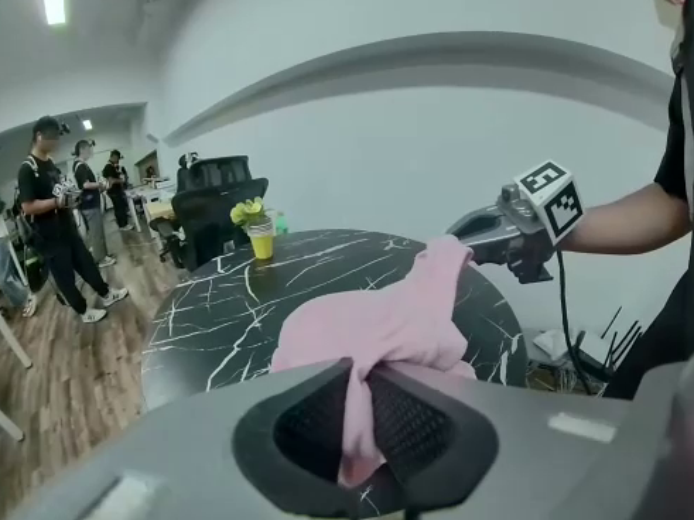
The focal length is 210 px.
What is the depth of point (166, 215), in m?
1.189
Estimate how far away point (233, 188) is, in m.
0.967
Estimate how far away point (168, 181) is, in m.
2.412
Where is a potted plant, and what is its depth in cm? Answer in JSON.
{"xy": [250, 215], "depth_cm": 54.4}
